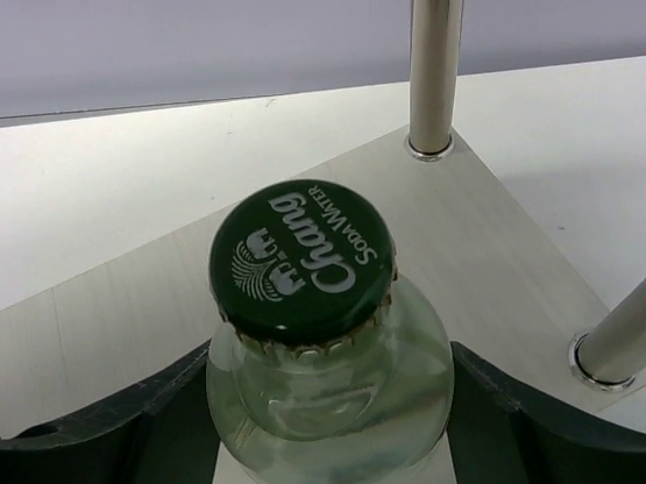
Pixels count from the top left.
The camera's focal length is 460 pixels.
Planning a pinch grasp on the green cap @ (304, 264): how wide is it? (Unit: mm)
36 mm
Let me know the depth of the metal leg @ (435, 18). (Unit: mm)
197 mm
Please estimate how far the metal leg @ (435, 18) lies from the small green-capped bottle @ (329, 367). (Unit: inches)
6.8 in
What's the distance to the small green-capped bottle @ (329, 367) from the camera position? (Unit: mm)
93 mm
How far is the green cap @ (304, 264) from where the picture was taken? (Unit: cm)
8.6 cm
